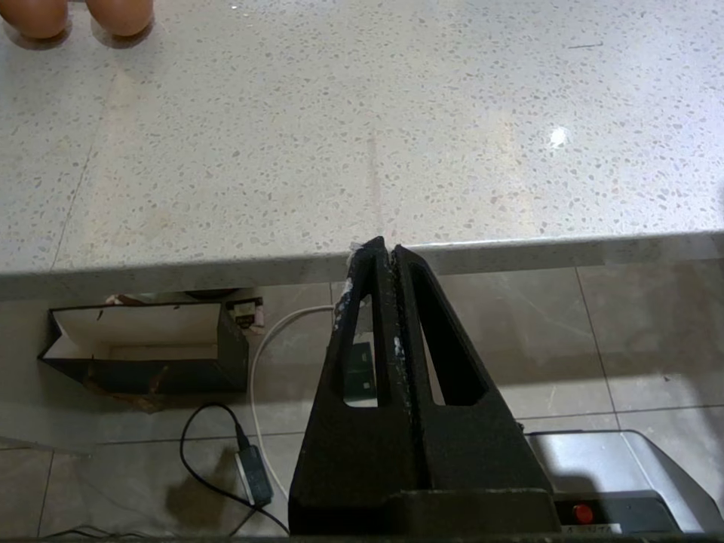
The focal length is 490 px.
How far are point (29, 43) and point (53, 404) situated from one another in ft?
2.470

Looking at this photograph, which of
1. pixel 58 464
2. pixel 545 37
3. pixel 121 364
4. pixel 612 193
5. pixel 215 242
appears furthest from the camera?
pixel 58 464

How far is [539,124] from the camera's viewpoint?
0.317 metres

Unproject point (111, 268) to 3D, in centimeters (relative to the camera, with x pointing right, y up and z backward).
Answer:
(-14.0, 0.2, -26.9)

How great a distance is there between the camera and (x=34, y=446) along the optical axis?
0.847 meters

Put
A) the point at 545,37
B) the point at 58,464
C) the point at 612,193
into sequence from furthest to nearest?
the point at 58,464 → the point at 545,37 → the point at 612,193

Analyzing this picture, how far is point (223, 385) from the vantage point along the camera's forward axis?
99.9 cm

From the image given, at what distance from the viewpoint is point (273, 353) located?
3.647 feet

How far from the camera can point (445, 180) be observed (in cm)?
29.7

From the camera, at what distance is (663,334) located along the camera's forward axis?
3.778 ft

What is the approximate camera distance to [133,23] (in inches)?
12.83

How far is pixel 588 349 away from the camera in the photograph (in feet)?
3.716

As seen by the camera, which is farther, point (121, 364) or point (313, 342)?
point (313, 342)

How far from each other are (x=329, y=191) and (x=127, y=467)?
0.965m

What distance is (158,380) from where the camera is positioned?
2.824ft

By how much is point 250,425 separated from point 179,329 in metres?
0.287

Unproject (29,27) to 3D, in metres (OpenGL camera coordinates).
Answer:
(-0.223, 0.163, -0.319)

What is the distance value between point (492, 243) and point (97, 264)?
22.2 cm

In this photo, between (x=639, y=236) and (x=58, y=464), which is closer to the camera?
(x=639, y=236)

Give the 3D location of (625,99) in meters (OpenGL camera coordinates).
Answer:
(0.174, 0.114, -0.329)

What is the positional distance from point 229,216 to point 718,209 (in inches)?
11.26

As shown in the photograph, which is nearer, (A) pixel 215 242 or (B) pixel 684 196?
(A) pixel 215 242

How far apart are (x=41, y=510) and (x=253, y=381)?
49.4 centimetres
